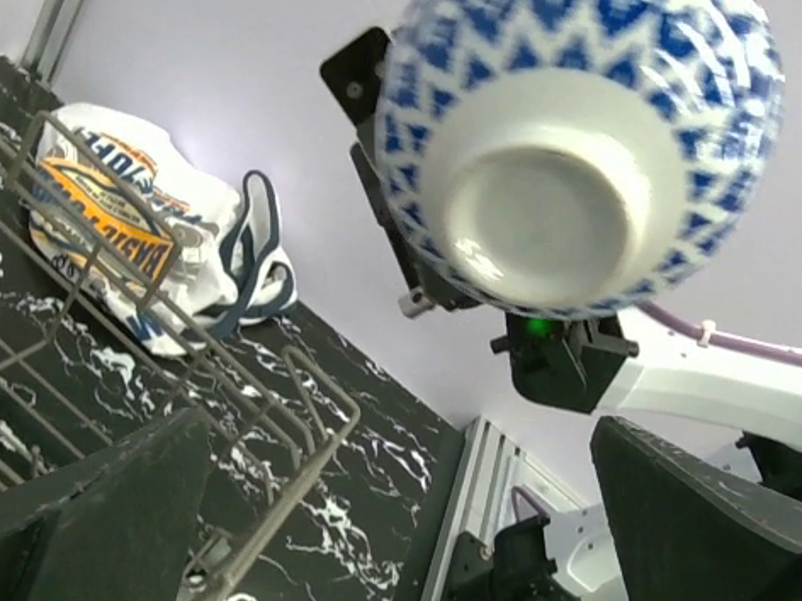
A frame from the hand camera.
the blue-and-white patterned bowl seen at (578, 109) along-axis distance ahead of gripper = 5.9 cm.
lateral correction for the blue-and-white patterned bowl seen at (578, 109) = Right.
